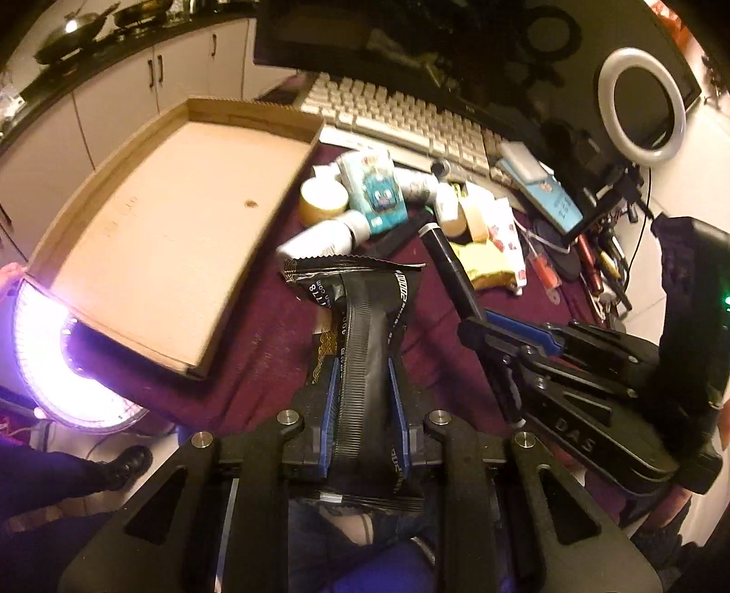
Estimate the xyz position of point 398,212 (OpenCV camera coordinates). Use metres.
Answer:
(0.032, -0.080, 0.261)

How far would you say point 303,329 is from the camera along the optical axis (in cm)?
19.7

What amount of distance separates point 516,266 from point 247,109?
36.2 centimetres

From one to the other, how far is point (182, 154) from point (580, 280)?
57.4 centimetres

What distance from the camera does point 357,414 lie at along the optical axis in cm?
9.4

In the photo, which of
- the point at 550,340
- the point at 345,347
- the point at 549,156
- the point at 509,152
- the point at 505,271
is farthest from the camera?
the point at 549,156

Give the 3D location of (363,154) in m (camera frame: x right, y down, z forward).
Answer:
(-0.001, -0.127, 0.231)

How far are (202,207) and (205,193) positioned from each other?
0.066 feet

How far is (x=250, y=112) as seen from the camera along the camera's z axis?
27.5 centimetres

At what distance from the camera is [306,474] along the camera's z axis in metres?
0.066

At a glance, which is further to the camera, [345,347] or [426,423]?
[345,347]

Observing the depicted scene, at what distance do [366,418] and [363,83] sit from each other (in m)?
0.456

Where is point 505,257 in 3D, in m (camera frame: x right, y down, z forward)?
(0.146, -0.041, 0.266)

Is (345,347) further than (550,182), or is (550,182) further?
(550,182)

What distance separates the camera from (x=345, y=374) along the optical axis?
0.102 metres

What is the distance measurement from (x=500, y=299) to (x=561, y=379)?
0.573 ft

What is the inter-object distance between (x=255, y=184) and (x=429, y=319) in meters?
0.206

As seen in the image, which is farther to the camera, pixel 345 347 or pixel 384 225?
pixel 384 225

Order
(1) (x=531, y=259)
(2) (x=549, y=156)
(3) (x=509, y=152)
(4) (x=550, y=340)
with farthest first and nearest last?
(2) (x=549, y=156)
(3) (x=509, y=152)
(1) (x=531, y=259)
(4) (x=550, y=340)

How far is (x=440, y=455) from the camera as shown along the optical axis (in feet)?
0.223

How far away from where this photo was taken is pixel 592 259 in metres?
0.343

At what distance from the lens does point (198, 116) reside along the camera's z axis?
27.1cm

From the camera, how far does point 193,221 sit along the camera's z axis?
207 millimetres
